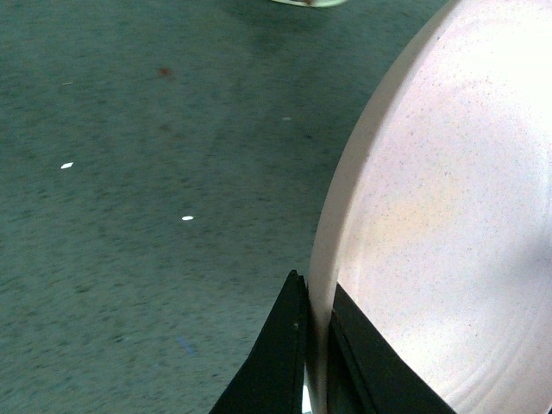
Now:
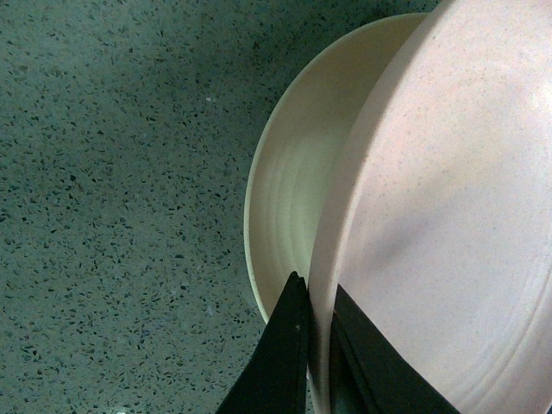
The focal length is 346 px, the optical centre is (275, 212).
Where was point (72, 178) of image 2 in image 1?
hidden
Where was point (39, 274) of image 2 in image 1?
hidden
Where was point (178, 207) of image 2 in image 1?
hidden
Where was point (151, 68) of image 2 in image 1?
hidden
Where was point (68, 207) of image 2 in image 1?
hidden
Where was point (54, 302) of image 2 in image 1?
hidden
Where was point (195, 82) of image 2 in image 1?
hidden
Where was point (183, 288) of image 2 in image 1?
hidden
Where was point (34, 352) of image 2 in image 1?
hidden
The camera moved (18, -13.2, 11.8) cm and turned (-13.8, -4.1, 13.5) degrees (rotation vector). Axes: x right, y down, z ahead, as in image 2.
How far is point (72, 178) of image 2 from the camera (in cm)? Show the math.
Match in image 1: hidden, so can't triangulate
Depth by eye ≈ 16.8 cm
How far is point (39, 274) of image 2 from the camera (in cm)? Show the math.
Match in image 1: hidden, so can't triangulate
Depth by eye ≈ 16.5 cm
